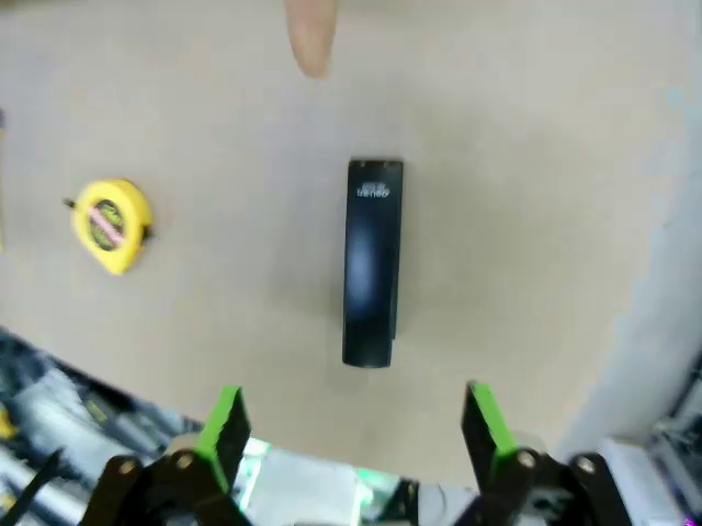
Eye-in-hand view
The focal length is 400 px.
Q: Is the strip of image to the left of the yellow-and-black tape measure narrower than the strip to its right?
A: yes
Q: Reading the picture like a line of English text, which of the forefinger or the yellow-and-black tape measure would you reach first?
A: the yellow-and-black tape measure
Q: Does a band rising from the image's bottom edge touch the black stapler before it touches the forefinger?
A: yes
